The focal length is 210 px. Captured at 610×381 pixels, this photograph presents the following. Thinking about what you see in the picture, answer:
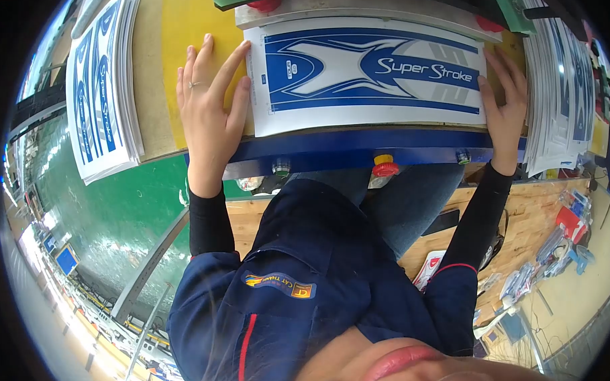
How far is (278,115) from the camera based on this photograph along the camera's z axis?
22.0cm

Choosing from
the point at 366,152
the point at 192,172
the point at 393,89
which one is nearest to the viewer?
the point at 393,89

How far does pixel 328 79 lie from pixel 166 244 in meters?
0.56

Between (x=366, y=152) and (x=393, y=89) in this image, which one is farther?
(x=366, y=152)

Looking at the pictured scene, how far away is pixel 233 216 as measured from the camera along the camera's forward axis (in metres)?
0.63

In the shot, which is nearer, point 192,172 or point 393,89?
point 393,89

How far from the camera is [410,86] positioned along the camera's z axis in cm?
19.1

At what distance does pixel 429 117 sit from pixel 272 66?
0.19 m

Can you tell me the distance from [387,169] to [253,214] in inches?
17.77

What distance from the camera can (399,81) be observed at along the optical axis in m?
0.19

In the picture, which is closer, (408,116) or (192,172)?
(408,116)

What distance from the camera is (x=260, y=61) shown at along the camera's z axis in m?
0.19

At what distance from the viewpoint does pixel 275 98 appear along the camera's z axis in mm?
212

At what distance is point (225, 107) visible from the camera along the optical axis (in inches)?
8.03

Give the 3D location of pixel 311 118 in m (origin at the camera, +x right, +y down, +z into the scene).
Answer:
(0.007, -0.080, 0.218)

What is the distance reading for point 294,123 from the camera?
22.1cm

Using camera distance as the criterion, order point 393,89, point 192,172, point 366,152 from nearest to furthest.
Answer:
point 393,89
point 192,172
point 366,152

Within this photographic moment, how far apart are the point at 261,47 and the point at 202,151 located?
0.13 m

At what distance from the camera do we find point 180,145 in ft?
0.80

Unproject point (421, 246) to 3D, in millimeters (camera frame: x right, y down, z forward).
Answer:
(428, 207, 654)

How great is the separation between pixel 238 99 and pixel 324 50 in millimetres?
106

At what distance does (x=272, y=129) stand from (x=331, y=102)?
0.07 m

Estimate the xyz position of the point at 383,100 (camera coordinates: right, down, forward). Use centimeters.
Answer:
(8.6, -10.1, 20.3)
